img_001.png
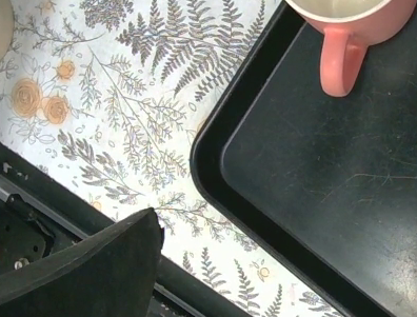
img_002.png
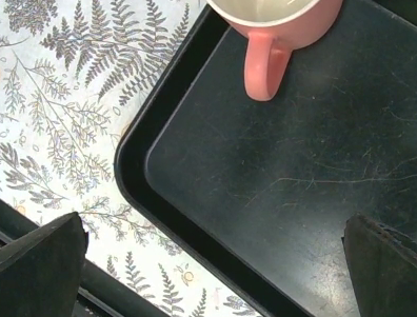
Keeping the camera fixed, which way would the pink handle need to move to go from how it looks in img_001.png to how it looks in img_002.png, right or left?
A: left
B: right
A
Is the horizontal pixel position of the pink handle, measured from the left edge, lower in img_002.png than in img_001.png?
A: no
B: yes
B
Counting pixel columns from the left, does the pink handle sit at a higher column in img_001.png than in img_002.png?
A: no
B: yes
B
